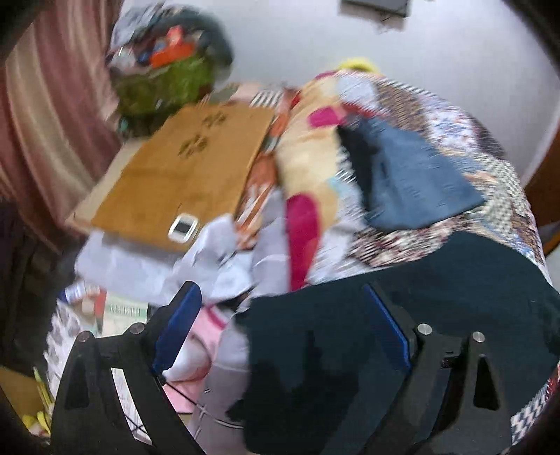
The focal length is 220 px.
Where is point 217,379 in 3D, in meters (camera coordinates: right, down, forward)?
(-0.074, 0.179, 0.196)

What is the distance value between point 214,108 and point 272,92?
283mm

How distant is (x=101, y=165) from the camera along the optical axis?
3.011 ft

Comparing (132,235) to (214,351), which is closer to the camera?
(214,351)

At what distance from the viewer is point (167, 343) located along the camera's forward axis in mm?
68

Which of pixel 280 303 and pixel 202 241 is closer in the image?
pixel 280 303

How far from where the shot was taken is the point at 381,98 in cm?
51.9

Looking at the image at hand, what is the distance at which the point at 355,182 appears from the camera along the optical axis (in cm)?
39.7

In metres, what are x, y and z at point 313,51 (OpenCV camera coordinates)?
(0.209, -1.107, 1.023)

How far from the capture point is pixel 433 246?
260 mm

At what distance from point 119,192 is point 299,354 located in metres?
0.465

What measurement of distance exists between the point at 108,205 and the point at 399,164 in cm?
60.9

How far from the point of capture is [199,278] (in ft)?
0.879

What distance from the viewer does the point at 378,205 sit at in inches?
12.81

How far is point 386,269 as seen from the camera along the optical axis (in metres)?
0.221

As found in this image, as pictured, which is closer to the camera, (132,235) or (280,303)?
(280,303)

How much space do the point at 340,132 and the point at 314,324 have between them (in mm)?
414

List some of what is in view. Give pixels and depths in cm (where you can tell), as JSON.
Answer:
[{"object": "flat cardboard box", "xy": [182, 175], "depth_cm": 39.6}, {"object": "white phone", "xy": [183, 228], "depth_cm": 31.2}, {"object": "patchwork bed cover", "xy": [490, 168]}, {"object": "folded blue garment", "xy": [420, 182], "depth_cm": 34.5}, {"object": "stuffed green bag", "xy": [168, 84], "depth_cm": 89.3}]
